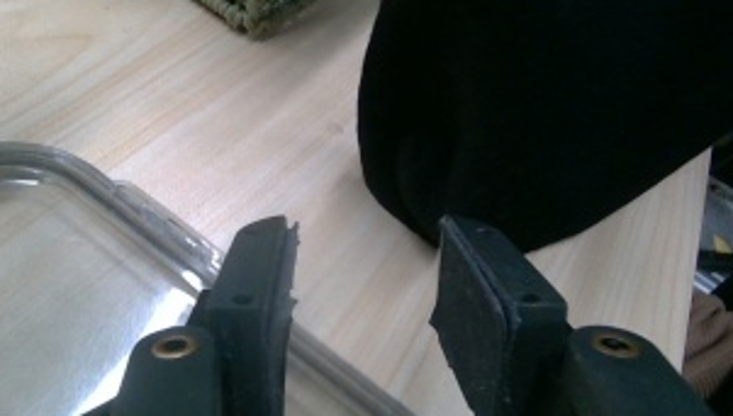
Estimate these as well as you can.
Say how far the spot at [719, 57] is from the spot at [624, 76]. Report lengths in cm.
1.7 cm
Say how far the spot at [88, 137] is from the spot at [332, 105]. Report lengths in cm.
9.0 cm
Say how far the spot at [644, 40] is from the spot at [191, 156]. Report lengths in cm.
12.5 cm
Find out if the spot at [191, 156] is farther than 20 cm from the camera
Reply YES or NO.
NO
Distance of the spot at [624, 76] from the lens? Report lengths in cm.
12.4 cm
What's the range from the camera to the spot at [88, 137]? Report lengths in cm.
15.5 cm
